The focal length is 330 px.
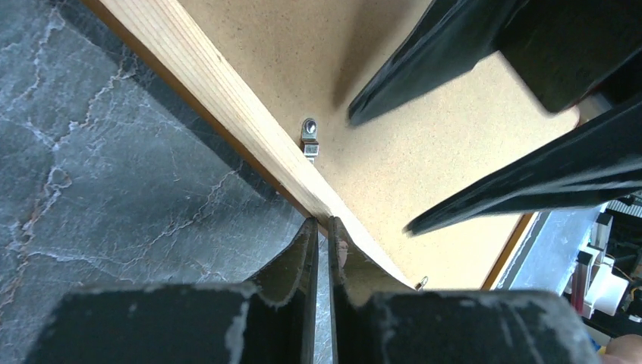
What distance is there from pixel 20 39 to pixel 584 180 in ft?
0.54

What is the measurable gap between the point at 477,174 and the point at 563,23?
0.504 ft

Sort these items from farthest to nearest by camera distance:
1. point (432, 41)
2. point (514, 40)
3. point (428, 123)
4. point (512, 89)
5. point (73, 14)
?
point (512, 89) → point (428, 123) → point (514, 40) → point (432, 41) → point (73, 14)

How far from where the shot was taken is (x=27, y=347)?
0.10m

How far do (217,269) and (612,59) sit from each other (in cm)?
16.6

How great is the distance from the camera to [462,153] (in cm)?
23.0

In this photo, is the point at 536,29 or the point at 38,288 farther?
the point at 536,29

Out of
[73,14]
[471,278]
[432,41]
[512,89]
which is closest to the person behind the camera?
[73,14]

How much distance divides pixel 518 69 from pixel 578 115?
1.063 ft

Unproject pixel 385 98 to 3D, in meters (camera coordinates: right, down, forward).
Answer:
(0.026, -0.034, 0.132)

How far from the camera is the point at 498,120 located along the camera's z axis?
253 millimetres

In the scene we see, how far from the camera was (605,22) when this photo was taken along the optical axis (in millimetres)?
105

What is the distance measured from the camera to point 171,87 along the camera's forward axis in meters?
0.11

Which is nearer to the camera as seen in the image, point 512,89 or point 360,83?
point 360,83

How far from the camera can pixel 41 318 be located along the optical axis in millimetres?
105

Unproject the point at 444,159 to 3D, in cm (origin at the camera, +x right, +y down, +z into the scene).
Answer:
(8.2, -1.5, 21.7)

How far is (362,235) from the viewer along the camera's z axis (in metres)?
0.17

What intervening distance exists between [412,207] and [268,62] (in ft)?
0.44

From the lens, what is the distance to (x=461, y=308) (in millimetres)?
32

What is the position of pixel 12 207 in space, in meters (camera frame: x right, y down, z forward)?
(-0.087, 0.007, 0.093)

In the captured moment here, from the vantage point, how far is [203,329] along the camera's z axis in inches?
1.24

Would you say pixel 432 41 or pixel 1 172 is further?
pixel 432 41

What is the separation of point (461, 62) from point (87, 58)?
13.2 cm
